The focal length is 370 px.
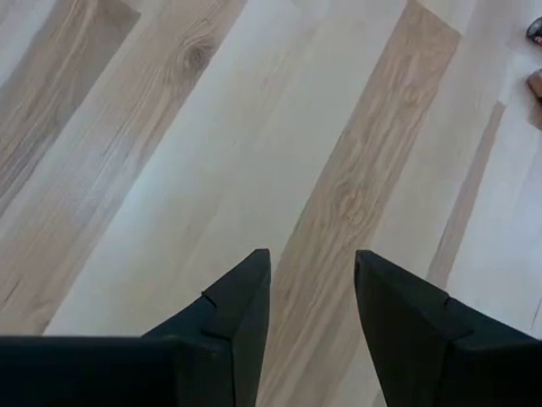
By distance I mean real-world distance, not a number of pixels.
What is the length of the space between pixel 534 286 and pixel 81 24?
1.069 feet

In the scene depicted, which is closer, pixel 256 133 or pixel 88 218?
pixel 88 218

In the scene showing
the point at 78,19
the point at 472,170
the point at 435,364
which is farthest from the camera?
the point at 472,170

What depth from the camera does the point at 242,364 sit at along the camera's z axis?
0.07m

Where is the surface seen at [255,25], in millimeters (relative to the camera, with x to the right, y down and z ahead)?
(-9, -106, 218)

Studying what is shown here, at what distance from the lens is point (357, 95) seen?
0.753ft

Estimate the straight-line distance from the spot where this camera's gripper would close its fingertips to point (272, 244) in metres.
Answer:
0.10

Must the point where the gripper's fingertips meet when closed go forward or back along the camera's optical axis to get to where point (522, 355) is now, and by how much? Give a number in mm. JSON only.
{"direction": "back", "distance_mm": 68}

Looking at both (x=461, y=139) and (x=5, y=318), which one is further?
(x=461, y=139)

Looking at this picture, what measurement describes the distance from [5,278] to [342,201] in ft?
0.59

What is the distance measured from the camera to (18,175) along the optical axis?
0.597 feet

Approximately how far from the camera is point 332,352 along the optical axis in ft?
0.69

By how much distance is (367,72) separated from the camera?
233mm

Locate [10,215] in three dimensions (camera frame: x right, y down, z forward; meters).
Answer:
(-0.127, 0.006, 0.180)

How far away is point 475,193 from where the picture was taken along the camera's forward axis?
0.24 meters

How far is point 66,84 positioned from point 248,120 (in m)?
0.10

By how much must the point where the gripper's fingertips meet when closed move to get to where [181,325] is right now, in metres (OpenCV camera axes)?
(-0.028, 0.001, -0.046)

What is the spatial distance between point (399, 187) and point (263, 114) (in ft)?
0.32

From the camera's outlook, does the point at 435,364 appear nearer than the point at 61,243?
Yes

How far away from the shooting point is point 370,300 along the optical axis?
0.09m

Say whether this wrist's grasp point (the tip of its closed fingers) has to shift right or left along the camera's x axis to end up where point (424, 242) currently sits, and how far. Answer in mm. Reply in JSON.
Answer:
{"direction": "right", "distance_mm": 85}

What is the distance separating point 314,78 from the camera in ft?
0.73

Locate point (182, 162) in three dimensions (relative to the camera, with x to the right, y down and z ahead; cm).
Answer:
(-4.8, -2.2, 20.1)

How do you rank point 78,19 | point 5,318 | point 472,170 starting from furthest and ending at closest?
point 472,170 > point 78,19 > point 5,318

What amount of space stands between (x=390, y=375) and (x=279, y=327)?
131mm

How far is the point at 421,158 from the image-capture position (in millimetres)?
236

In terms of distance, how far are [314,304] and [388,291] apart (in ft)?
0.46
